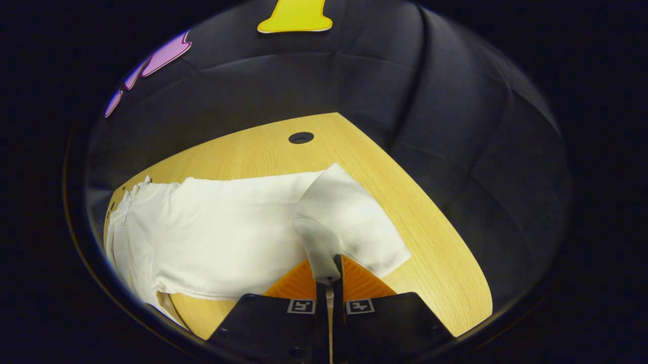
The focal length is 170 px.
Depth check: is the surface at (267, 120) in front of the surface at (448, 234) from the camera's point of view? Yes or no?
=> No
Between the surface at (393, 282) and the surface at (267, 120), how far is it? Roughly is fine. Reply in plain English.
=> The segment joining the surface at (267, 120) and the surface at (393, 282) has a length of 47 cm.
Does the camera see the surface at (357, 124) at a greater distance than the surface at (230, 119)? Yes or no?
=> Yes
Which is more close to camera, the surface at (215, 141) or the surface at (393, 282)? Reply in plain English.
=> The nearer to the camera, of the surface at (215, 141) and the surface at (393, 282), is the surface at (393, 282).
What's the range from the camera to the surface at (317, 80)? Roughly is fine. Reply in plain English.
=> In camera coordinates, the surface at (317, 80) has a depth of 33 cm.
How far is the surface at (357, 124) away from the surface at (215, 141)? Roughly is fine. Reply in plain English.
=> In the real scene, the surface at (357, 124) and the surface at (215, 141) are separated by 42 cm, point to point.
